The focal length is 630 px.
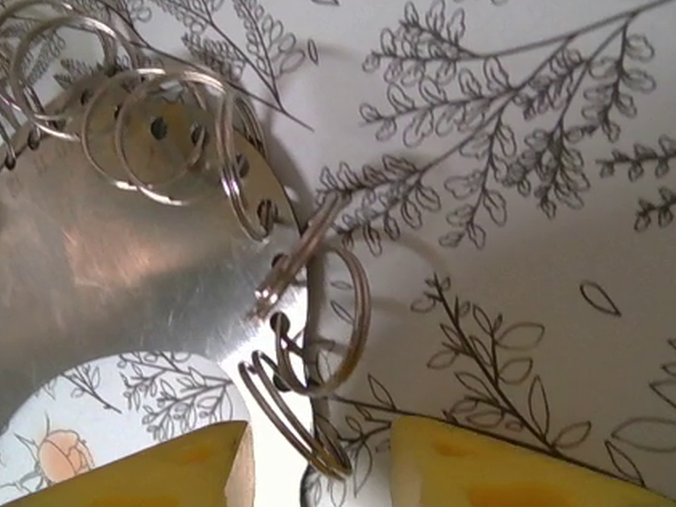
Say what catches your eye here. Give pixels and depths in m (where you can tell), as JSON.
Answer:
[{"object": "leaf-print bench", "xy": [567, 66], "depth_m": 0.079}, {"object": "small wire ring", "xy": [307, 390]}, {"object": "keyring", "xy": [69, 267]}]

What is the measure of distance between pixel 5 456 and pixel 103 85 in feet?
0.31

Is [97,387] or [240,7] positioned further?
[97,387]

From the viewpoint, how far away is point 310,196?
0.10 m

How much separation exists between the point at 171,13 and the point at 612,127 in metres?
0.08

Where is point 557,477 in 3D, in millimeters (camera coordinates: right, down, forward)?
(25, 25, 73)

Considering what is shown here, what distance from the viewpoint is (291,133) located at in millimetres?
100

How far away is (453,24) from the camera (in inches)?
3.36

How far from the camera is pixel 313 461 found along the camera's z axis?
4.19 inches

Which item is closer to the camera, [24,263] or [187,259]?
[187,259]

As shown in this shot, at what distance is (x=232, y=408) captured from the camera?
11.4cm

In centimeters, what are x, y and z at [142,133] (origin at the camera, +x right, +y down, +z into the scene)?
(-3.6, -2.2, 11.3)

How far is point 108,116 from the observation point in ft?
0.38

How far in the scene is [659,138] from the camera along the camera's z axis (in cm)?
7.6

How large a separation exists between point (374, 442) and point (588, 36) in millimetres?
66

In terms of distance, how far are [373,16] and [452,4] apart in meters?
0.01

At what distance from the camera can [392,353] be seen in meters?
0.10

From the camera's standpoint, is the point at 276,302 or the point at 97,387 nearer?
the point at 276,302
